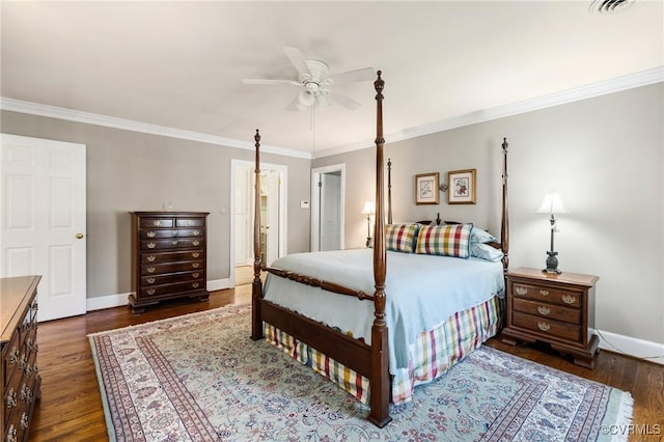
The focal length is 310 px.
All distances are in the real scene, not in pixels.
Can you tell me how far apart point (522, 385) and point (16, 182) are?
5.08m

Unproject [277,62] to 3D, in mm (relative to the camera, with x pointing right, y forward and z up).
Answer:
(-426, 2396, 1238)

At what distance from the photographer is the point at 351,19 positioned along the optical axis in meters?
1.87

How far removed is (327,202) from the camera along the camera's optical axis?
6086mm

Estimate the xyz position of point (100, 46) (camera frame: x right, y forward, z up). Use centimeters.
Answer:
(-165, 218, 124)

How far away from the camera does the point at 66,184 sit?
354 centimetres

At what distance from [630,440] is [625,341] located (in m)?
1.43

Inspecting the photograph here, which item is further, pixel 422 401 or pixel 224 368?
pixel 224 368

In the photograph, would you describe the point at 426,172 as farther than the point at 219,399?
Yes

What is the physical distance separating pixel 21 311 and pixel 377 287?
1720 millimetres

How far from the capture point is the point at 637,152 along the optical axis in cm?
261

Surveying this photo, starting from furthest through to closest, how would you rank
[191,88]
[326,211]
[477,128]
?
[326,211], [477,128], [191,88]

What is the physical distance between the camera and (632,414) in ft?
6.07

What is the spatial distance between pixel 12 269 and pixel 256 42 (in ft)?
11.6

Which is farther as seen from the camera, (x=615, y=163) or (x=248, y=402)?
(x=615, y=163)

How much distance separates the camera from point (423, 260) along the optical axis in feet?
9.36

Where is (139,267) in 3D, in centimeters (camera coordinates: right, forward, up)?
(-237, 377, -57)

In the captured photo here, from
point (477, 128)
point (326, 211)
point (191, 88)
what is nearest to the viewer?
point (191, 88)

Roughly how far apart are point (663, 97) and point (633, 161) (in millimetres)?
527

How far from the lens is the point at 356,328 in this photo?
196 cm

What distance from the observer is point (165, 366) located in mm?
2408

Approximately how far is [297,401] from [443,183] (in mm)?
3049

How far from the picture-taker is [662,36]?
2.05 metres
